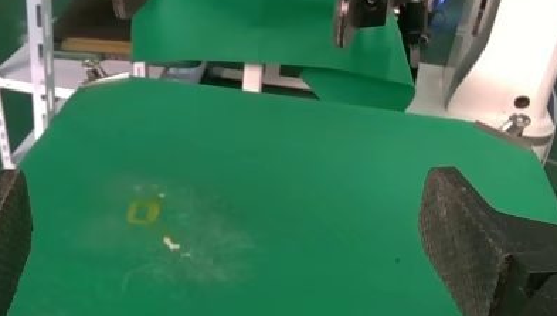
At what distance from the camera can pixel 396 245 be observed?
0.68m

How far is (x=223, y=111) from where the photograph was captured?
2.793 feet

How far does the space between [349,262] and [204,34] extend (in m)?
0.88

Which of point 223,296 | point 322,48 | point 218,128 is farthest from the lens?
point 322,48

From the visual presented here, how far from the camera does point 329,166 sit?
2.579 ft

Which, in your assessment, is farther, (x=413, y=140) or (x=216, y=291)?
(x=413, y=140)

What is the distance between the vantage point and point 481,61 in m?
1.99

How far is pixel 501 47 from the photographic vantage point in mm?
1956

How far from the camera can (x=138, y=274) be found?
587 millimetres

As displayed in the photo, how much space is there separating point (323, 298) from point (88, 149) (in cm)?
33.8

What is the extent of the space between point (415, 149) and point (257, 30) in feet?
2.16

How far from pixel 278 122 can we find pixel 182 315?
14.37 inches

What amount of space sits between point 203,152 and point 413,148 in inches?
11.12

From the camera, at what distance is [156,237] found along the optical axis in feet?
2.08

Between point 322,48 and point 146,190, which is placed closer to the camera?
point 146,190

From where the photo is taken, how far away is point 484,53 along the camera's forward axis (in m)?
1.98

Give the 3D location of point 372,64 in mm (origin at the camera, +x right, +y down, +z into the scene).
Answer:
(216, -224, 1524)

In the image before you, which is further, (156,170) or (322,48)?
(322,48)

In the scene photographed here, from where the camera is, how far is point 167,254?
0.62 m

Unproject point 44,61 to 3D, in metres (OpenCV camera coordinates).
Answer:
(-0.293, -0.121, 0.736)

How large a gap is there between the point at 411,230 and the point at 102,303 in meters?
0.35

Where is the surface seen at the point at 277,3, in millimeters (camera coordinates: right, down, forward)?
(-7, -342, 1375)

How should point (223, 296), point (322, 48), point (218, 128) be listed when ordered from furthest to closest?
point (322, 48) > point (218, 128) > point (223, 296)
